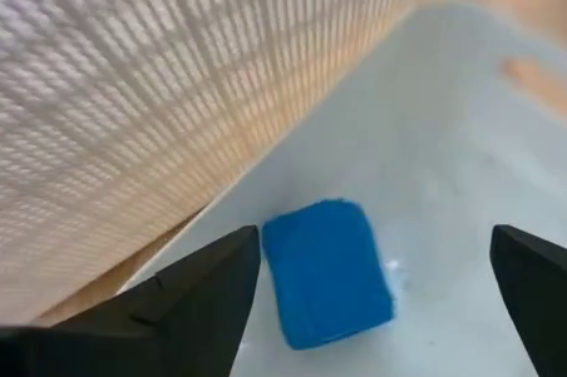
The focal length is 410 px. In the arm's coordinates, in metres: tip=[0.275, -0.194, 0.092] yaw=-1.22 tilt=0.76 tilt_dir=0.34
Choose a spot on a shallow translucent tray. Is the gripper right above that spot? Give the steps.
Shallow translucent tray: pixel (538, 192)
Spot straight below the gripper: (364, 276)
Gap right in the picture ≈ 0.102 m
Gap up in the picture ≈ 0.053 m
Picture right, in the arm's axes = (cos(yaw), sin(yaw)) = (cos(-1.22), sin(-1.22)) = (0.344, -0.939)
Picture up, in the arm's axes = (-sin(yaw), cos(yaw)) = (0.939, 0.344)
Move = gap right × picture right + gap up × picture up = 0.102 × (0.344, -0.939) + 0.053 × (0.939, 0.344) = (0.085, -0.078) m
New position = tip + move = (0.275, -0.194) + (0.085, -0.078) = (0.360, -0.272) m
Length of the move = √(0.085² + (-0.078)²) = 0.115 m
Lined up (within 0.02 m)? 0.115 ≥ 0.02, so no
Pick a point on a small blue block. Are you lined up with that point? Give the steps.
Small blue block: pixel (328, 274)
Spot straight below the gripper: (364, 276)
Gap right in the picture ≈ -0.015 m
Gap up in the picture ≈ 0.000 m
Picture right, in the arm's axes = (cos(yaw), sin(yaw)) = (cos(-1.22), sin(-1.22)) = (0.344, -0.939)
Picture up, in the arm's axes = (-sin(yaw), cos(yaw)) = (0.939, 0.344)
Move = gap right × picture right + gap up × picture up = -0.015 × (0.344, -0.939) + 0.000 × (0.939, 0.344) = (-0.005, 0.014) m
New position = tip + move = (0.275, -0.194) + (-0.005, 0.014) = (0.270, -0.180) m
Length of the move = √((-0.005)² + 0.014²) = 0.015 m
Lined up (within 0.02 m)? 0.015 < 0.02, so yes
